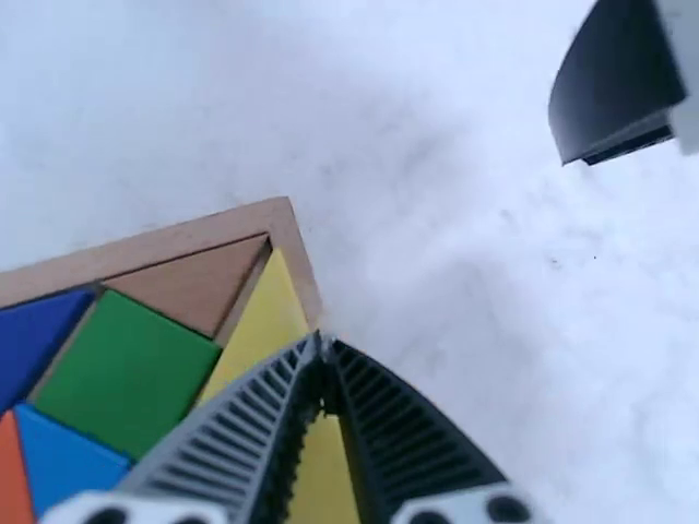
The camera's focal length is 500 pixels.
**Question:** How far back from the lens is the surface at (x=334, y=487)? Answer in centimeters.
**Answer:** 12.8

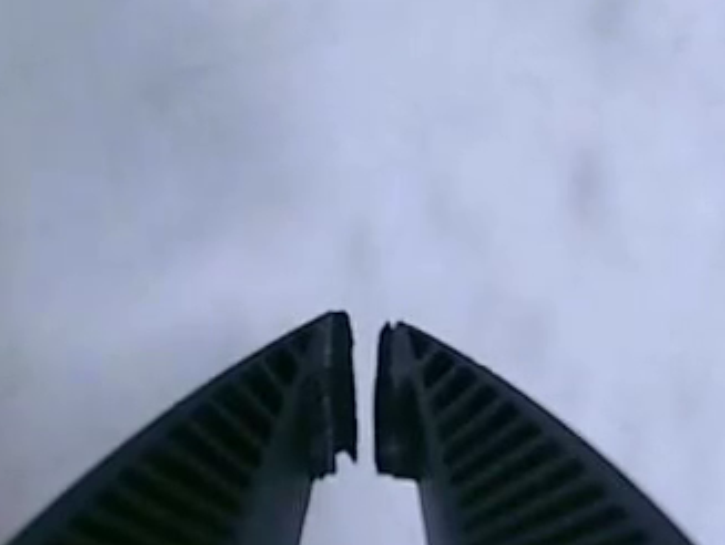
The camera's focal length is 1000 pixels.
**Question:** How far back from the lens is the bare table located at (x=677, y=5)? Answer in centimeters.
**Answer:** 14.1

